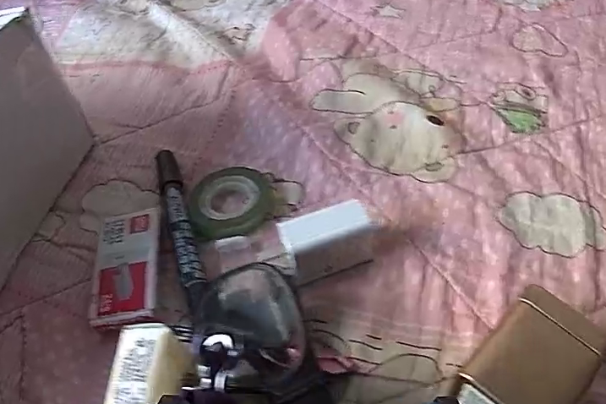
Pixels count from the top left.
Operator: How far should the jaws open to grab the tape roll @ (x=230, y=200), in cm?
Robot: 5.0 cm
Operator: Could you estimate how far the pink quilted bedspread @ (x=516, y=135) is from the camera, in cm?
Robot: 30.3 cm
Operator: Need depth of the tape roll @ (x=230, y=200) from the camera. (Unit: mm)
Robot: 294 mm
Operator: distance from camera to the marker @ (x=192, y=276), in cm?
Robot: 26.1 cm
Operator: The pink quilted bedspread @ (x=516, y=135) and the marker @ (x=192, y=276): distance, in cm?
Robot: 21.4 cm
